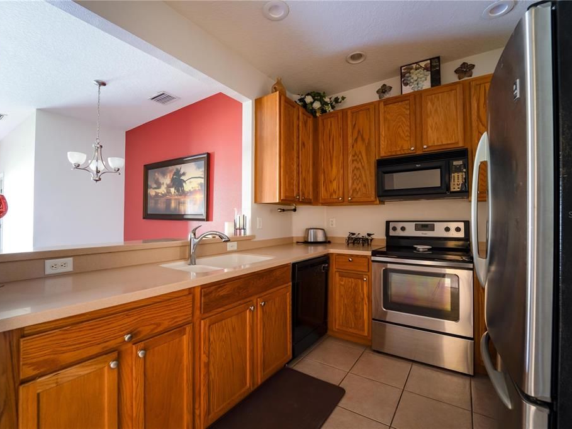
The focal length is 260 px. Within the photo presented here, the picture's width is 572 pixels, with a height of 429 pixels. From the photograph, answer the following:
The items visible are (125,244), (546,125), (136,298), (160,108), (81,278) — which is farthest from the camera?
(160,108)

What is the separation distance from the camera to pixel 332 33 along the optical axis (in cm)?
214

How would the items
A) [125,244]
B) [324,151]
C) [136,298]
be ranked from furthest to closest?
[324,151] > [125,244] > [136,298]

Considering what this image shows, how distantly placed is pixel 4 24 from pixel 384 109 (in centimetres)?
317

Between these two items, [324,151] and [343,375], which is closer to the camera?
[343,375]

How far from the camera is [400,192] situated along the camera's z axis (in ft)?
8.08

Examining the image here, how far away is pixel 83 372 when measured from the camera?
36.3 inches

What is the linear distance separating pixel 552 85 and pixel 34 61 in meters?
3.71

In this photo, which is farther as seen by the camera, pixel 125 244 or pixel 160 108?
pixel 160 108

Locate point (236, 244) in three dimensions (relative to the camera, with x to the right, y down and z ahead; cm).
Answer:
(-44, 27, 235)

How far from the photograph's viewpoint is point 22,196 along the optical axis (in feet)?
12.3

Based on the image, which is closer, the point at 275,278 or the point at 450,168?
the point at 275,278

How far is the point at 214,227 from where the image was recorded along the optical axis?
10.6ft

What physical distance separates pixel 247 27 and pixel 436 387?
2994 millimetres

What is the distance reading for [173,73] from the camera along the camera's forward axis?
2.75m

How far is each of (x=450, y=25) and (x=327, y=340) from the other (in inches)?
113

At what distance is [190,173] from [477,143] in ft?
10.3

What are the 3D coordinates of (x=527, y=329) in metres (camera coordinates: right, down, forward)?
(0.62, 0.30, 0.68)

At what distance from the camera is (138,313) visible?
1.07 meters

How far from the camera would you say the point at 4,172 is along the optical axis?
14.9 feet

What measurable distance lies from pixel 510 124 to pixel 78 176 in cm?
502

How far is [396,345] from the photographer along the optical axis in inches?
85.8

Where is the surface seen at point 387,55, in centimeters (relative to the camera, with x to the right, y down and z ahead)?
(95, -148, 246)
